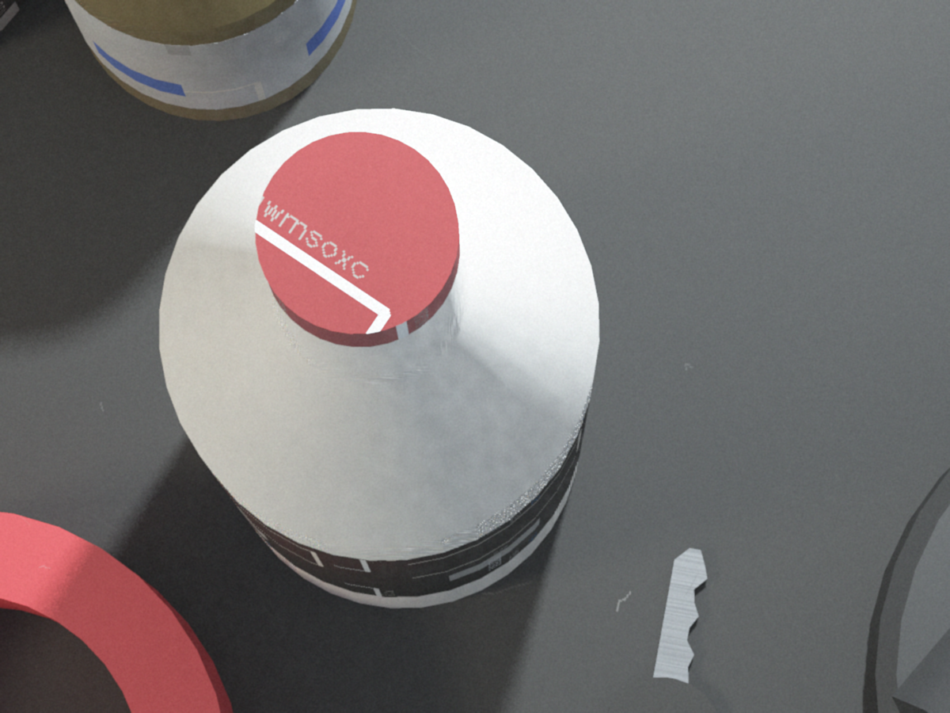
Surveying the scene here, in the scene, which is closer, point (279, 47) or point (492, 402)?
point (492, 402)

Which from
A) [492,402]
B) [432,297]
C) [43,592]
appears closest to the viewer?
[432,297]

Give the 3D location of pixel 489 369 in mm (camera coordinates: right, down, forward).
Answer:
(2, 2, 727)

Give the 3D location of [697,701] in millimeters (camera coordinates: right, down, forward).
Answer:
(47, 73, 939)

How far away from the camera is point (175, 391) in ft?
2.496

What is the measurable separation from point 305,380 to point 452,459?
3.5 cm

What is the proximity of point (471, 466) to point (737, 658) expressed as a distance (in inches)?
8.35

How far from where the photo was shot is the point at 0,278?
95.4 centimetres

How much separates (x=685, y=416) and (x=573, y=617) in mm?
49

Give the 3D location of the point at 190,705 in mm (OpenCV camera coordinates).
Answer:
(-57, 70, 895)

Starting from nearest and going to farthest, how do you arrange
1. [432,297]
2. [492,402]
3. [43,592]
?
[432,297], [492,402], [43,592]

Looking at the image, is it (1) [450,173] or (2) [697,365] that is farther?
(2) [697,365]

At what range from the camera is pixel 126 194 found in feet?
3.136

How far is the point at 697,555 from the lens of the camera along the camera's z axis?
943mm

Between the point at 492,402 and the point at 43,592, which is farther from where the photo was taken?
the point at 43,592

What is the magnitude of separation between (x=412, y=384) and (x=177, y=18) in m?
0.161

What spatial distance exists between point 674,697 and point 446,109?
13.6 cm

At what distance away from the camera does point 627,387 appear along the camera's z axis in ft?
3.118

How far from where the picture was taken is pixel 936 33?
0.959m

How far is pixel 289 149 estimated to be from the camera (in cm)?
75.6

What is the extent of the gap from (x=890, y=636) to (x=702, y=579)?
0.163 feet

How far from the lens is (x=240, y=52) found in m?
0.886

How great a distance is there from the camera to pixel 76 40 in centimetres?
96.0
